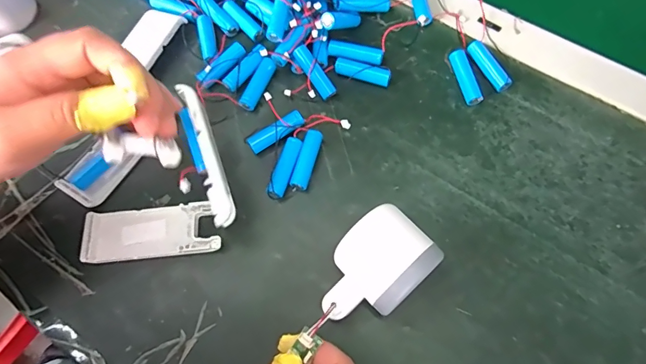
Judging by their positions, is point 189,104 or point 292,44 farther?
point 292,44

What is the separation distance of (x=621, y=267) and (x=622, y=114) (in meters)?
0.131

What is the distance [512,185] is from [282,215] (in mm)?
188

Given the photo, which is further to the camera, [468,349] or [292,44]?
[292,44]

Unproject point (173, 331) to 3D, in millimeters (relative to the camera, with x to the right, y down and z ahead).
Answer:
(-109, 110, 312)

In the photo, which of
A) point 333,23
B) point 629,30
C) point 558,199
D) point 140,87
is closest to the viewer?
point 140,87

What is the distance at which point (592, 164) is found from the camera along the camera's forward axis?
32.8 cm

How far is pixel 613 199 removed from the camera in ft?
1.041

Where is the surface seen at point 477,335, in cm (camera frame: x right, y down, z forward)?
(11.1, 10.9, 29.2)

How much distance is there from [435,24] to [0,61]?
0.332m

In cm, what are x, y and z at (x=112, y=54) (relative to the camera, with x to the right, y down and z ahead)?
(-11.2, -6.8, 22.4)

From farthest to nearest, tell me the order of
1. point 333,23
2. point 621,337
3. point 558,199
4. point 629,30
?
point 629,30, point 333,23, point 558,199, point 621,337

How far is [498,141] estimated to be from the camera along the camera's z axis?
13.48 inches

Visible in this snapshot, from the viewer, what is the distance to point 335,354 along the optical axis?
0.256m

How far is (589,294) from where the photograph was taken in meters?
0.295

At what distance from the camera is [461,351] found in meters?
0.289

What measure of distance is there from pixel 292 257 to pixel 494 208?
0.164 metres

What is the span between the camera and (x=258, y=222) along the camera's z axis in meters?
0.338

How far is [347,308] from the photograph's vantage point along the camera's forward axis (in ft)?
0.911

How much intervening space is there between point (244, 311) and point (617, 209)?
29.9 centimetres

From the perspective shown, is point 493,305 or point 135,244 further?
point 135,244

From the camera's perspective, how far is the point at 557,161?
0.331 meters

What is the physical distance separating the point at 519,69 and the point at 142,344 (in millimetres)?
382
